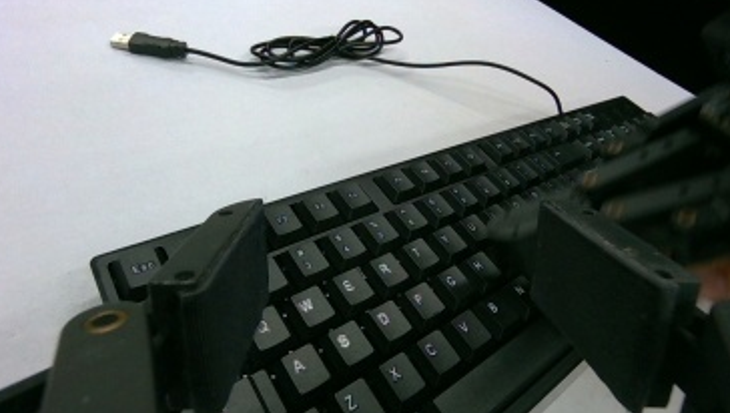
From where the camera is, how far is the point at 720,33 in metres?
0.143

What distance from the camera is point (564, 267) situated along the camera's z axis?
88 millimetres

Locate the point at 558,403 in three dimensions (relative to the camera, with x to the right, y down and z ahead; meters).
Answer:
(0.082, 0.083, 0.184)

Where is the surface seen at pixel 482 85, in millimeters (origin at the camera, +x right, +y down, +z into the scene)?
(102, -106, 376)

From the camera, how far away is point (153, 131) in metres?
0.232

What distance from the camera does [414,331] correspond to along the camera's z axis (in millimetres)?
168

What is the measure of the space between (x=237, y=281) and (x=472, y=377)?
0.113 metres

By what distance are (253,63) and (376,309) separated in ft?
0.655

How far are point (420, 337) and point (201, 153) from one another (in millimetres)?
147

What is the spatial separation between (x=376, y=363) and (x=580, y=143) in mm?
233

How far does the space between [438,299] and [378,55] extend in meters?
0.249

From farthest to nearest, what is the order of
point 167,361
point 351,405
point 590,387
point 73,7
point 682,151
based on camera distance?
point 73,7, point 590,387, point 682,151, point 351,405, point 167,361

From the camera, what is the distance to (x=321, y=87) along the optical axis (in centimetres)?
30.5

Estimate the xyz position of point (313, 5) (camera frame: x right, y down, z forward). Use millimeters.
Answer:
(-48, -189, 400)

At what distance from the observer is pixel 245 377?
13.9cm

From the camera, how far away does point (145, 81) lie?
260 millimetres

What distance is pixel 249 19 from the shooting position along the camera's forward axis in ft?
1.145

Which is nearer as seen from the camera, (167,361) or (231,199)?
(167,361)

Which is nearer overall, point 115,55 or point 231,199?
point 231,199

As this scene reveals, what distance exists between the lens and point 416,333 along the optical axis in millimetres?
169

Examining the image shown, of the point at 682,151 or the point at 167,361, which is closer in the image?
the point at 167,361

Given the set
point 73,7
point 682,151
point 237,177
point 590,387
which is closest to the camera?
point 682,151

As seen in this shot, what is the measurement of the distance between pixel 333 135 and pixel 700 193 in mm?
187
